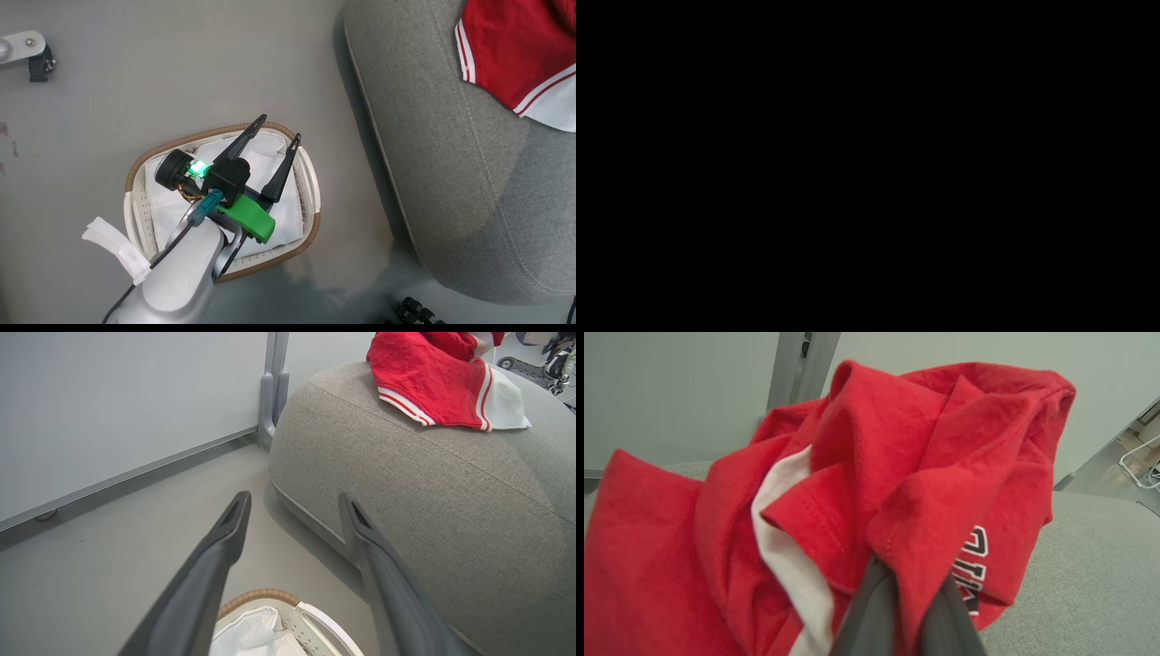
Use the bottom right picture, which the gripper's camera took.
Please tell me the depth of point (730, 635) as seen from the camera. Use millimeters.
111 mm
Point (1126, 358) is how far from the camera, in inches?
24.4 in
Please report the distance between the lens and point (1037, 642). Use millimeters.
216 mm
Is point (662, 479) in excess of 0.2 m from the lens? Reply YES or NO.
NO
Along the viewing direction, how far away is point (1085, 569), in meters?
0.315 m
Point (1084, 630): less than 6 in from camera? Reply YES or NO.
NO
